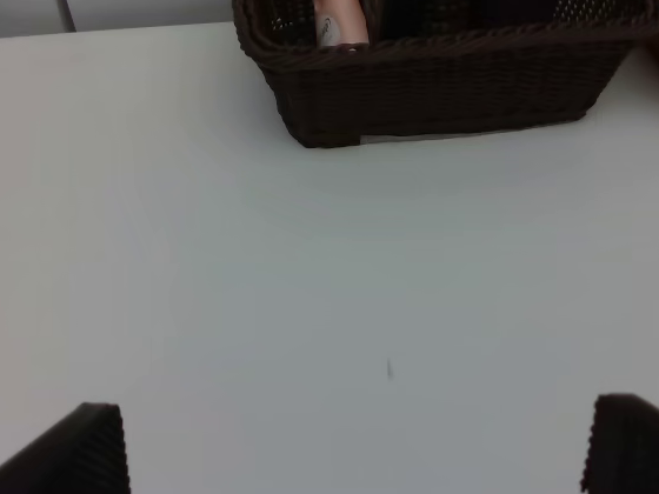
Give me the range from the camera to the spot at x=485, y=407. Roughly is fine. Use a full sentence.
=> The spot at x=485, y=407 sits 40 centimeters from the camera.
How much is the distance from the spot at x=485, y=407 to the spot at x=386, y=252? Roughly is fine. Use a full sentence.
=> Between the spot at x=485, y=407 and the spot at x=386, y=252, the distance is 12 centimeters.
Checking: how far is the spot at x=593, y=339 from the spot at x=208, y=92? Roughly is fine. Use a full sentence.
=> A string stretched from the spot at x=593, y=339 to the spot at x=208, y=92 would measure 35 centimeters.
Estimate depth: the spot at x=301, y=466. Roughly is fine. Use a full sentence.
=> The camera depth at the spot at x=301, y=466 is 38 centimeters.
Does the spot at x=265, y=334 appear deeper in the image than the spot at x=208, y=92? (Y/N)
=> N
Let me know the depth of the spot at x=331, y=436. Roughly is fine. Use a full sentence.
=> The distance from the camera to the spot at x=331, y=436 is 39 centimeters.
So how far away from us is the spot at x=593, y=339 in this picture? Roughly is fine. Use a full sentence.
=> The spot at x=593, y=339 appears at a camera distance of 43 centimeters.
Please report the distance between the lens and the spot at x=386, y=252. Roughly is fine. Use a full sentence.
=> Along the camera's viewing axis, the spot at x=386, y=252 is 48 centimeters out.
